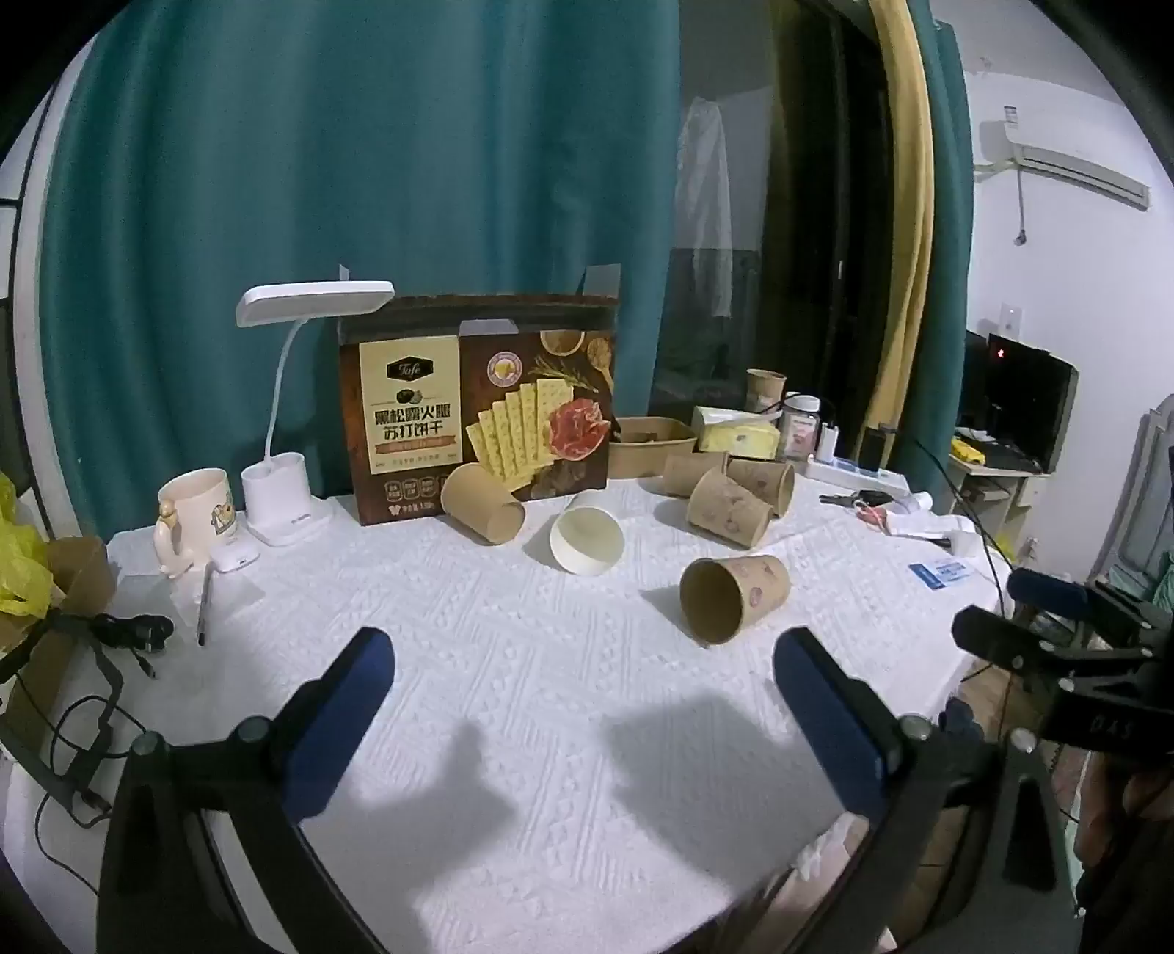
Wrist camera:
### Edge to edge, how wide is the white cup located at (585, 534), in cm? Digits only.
7.0

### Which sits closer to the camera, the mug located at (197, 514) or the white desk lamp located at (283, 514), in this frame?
mug

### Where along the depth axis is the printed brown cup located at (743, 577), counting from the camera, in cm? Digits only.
33.1

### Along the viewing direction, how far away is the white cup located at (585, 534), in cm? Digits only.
43.5

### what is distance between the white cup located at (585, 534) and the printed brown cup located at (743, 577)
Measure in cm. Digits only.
16.3

